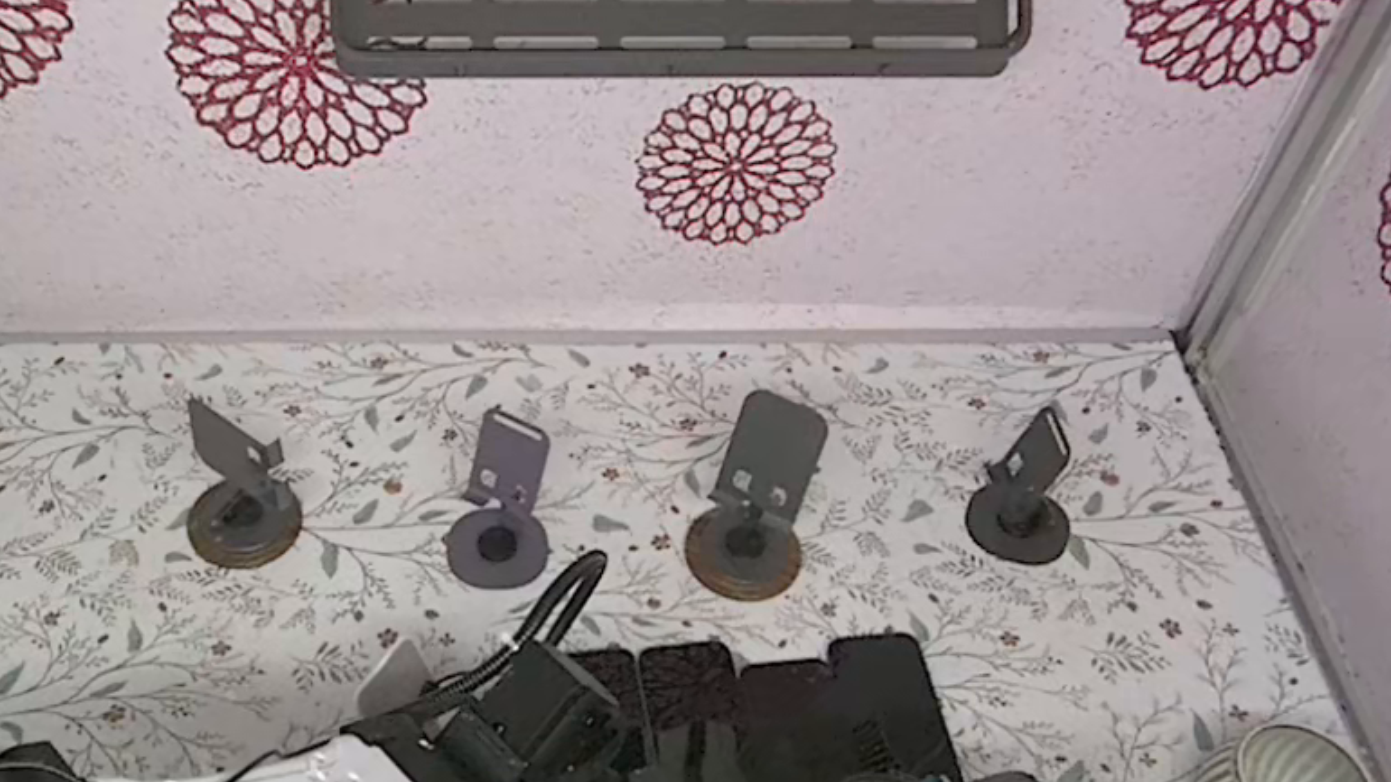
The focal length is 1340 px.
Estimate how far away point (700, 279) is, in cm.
125.3
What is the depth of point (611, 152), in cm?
114.2
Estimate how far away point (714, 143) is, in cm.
113.5
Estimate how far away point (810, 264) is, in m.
1.239
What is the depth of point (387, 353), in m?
1.236
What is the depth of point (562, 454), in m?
1.162
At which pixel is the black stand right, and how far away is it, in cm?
(1014, 517), 107.2 cm
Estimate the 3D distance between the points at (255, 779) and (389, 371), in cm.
68.7
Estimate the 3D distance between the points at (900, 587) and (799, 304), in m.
0.322
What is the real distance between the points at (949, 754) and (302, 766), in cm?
55.6
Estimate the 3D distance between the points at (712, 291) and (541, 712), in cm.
64.9
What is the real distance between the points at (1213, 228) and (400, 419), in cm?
74.7
